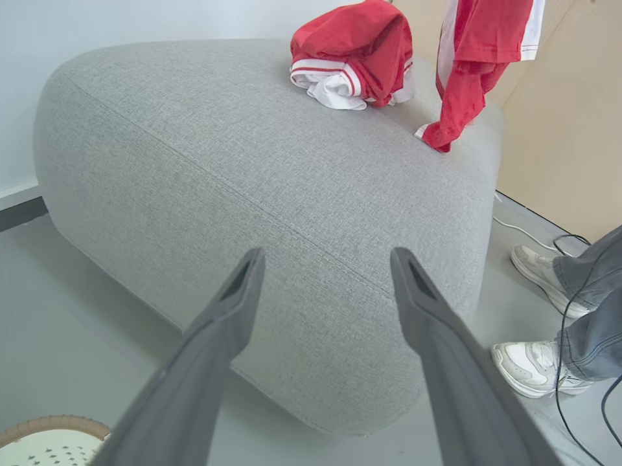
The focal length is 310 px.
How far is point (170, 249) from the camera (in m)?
0.32
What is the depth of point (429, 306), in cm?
8.9
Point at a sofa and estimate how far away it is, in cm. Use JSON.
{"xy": [236, 162], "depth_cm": 29.9}
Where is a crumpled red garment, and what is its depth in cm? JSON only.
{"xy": [354, 57], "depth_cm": 38.3}
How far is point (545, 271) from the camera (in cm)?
100.9
